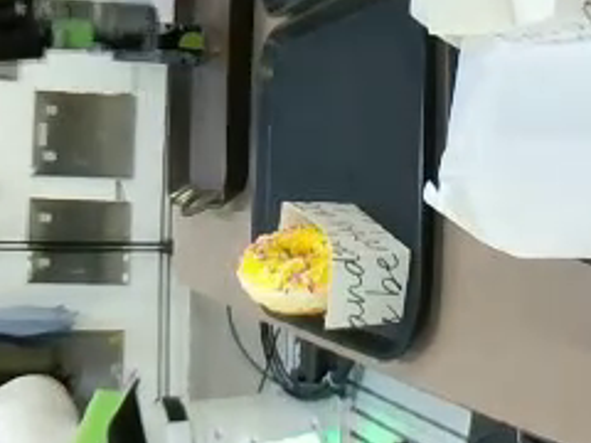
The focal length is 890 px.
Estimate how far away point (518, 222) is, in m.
0.42
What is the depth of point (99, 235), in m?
4.27
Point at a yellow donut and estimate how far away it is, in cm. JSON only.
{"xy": [281, 271], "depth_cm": 59.5}
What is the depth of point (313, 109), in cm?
74.2
